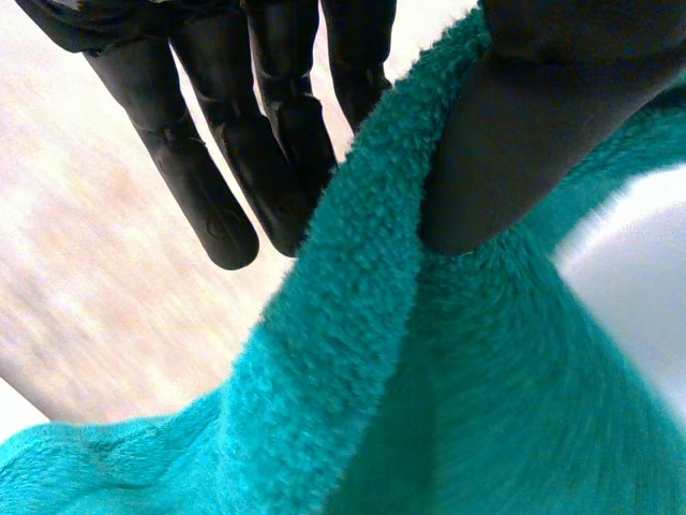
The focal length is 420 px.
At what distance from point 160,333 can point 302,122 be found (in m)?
0.607

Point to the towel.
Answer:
(407, 408)

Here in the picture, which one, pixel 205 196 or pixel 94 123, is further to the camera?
pixel 94 123

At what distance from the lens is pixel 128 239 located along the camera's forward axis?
0.637m

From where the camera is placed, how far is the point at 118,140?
2.048ft

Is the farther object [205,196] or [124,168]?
[124,168]

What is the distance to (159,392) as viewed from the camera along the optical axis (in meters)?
0.661

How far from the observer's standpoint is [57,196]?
614 mm

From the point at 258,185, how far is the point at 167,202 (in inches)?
22.62

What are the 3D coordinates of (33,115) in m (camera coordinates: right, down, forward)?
(-0.448, -0.210, 0.602)

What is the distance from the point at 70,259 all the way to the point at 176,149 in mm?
620

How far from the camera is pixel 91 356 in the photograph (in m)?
0.639

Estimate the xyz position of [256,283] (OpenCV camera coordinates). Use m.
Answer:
(-0.141, 0.037, 0.680)

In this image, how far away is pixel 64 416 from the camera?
638mm

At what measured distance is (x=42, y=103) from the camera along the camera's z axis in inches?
23.73

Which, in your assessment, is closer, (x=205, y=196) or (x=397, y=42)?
(x=205, y=196)

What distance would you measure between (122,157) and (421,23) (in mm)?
532

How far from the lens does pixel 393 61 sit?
703 millimetres
